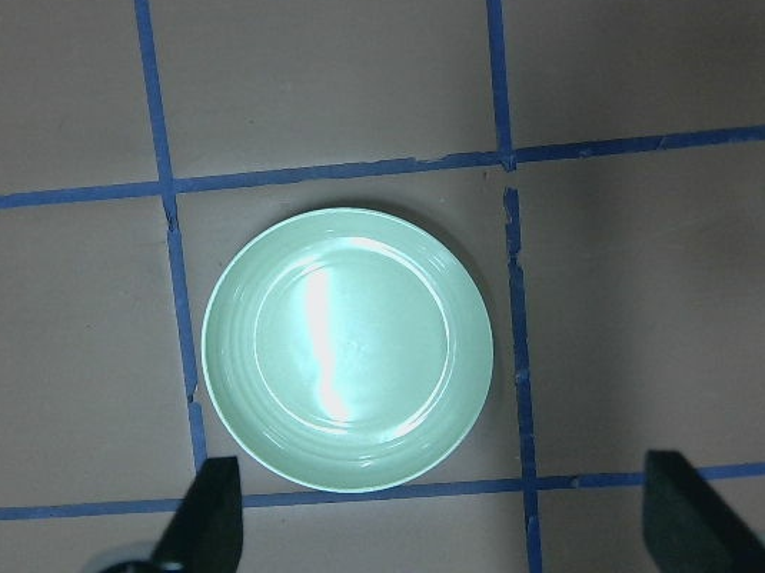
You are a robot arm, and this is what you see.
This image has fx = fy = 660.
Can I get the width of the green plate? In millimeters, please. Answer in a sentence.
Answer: The width across the green plate works out to 206 millimetres.
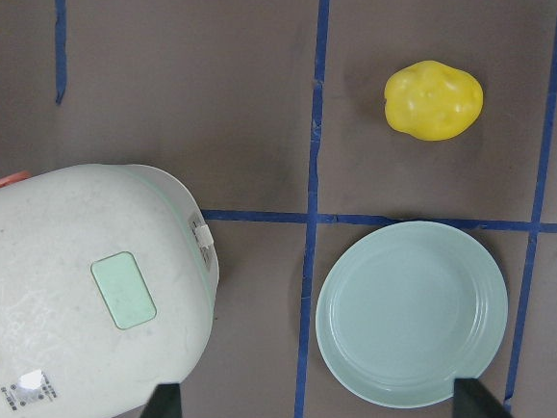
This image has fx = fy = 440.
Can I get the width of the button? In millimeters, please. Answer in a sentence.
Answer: The width across the button works out to 26 millimetres.
